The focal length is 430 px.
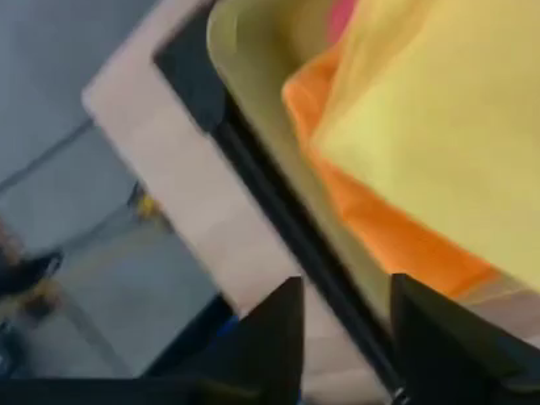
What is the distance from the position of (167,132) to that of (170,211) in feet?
0.243

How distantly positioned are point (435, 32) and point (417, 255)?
10.8 cm

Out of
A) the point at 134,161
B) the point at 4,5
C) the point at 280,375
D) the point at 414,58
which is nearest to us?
the point at 280,375

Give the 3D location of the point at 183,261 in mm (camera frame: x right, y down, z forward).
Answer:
(-305, 209, 1536)

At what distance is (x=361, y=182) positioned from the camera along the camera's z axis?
165 mm

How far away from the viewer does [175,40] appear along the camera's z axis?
27.4 cm

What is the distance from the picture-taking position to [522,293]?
0.821 feet

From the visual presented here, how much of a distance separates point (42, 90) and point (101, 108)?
1456 mm

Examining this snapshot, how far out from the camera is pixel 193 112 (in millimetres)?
289

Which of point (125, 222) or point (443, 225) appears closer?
point (443, 225)

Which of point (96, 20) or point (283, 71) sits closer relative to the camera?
point (283, 71)

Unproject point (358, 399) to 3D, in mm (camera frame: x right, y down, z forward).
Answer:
(78, 173, 361)

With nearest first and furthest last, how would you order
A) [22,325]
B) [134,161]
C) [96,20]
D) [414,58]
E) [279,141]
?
[414,58] → [279,141] → [134,161] → [96,20] → [22,325]

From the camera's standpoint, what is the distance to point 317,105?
7.47 inches

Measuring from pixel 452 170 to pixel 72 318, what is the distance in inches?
84.74

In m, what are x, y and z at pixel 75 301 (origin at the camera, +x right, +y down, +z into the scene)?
(-0.890, 0.458, 2.010)

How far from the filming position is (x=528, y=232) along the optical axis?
13.9 cm

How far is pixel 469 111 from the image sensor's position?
0.449 ft

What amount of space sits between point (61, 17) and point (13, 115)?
550 mm

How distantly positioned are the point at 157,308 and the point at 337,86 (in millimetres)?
1703

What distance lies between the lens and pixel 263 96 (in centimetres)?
22.5

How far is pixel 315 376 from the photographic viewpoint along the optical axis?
0.375 meters

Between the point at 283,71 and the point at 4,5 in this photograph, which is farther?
the point at 4,5
